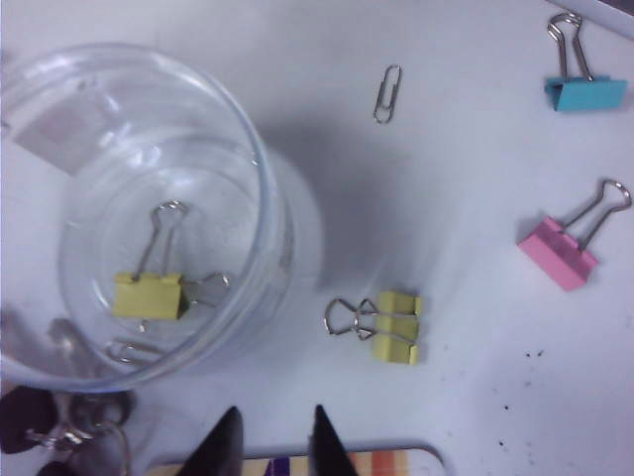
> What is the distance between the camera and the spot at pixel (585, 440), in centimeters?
approx. 16.7 centimeters
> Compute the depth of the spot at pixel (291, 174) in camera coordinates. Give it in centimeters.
approx. 19.3 centimeters
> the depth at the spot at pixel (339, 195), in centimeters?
approx. 19.0 centimeters
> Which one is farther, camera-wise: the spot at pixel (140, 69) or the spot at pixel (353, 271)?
the spot at pixel (353, 271)
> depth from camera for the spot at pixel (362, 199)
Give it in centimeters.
approx. 18.9 centimeters
